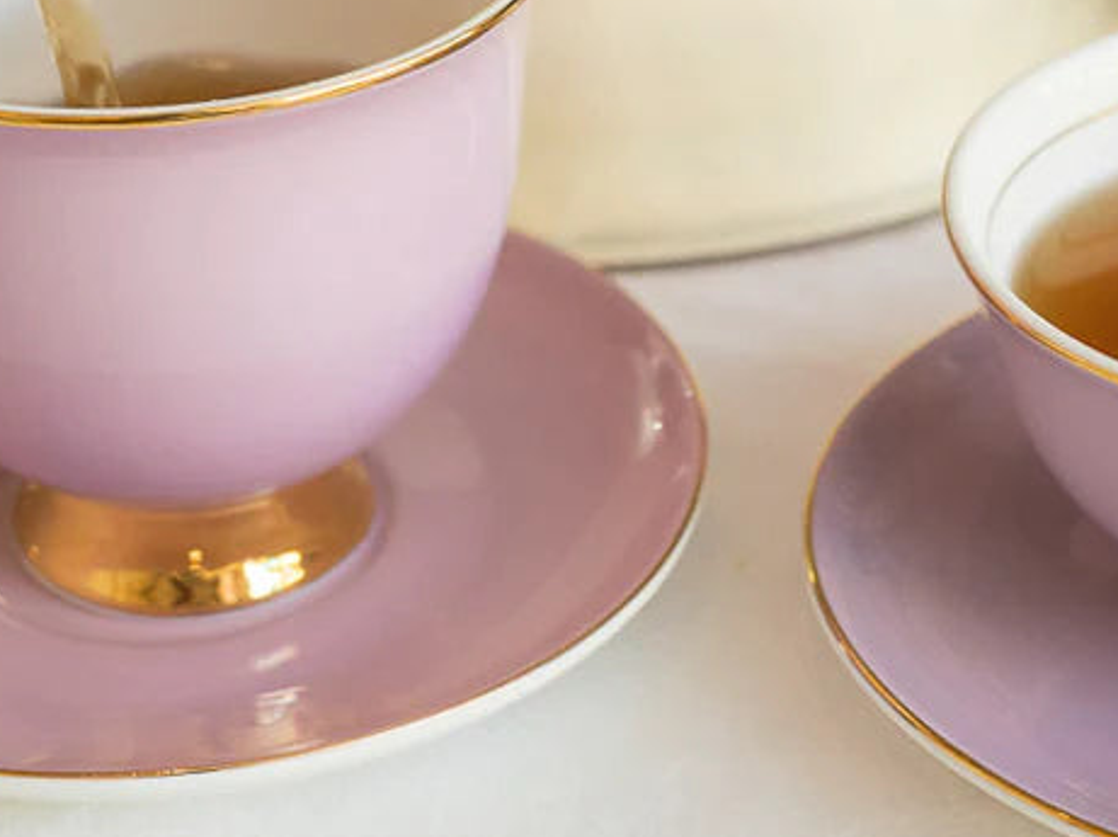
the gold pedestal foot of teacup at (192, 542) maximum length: 4.5 cm
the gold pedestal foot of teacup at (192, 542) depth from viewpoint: 51.5 cm
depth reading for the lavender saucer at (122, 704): 48.8 cm
